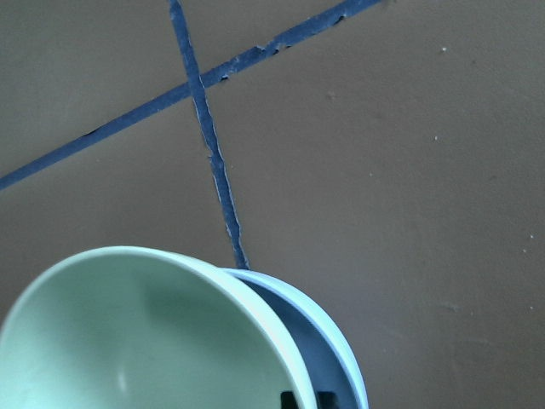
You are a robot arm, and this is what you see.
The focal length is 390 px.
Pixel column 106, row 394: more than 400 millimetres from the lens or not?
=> No.
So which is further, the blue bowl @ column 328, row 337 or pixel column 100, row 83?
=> Pixel column 100, row 83.
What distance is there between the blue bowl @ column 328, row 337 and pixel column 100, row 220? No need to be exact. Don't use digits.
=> One hundred eighty-four millimetres.
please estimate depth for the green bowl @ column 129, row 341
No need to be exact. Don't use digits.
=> One hundred ninety-three millimetres.
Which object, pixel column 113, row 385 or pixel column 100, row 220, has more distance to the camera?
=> Pixel column 100, row 220.
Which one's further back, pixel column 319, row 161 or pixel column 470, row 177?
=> Pixel column 319, row 161.
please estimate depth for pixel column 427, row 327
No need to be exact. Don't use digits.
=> Two hundred one millimetres.
